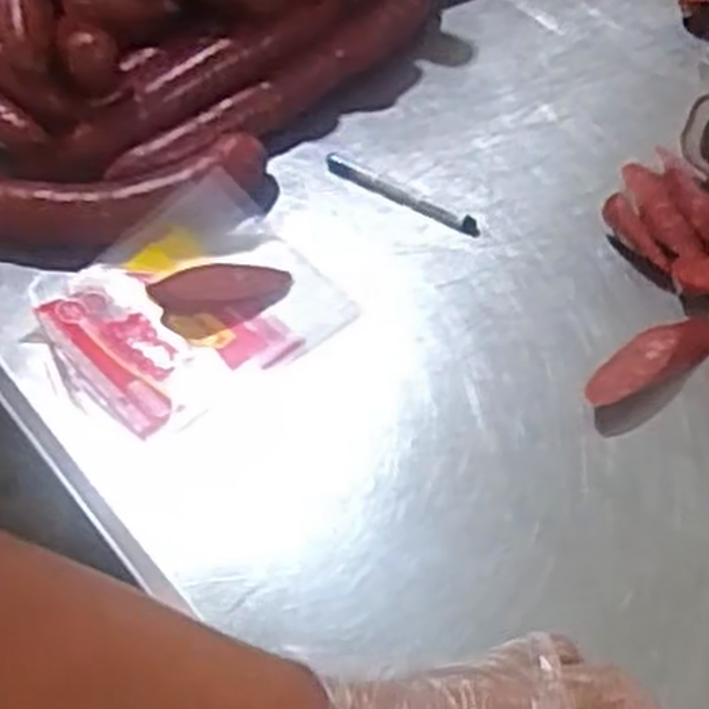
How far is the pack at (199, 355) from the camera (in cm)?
74.2
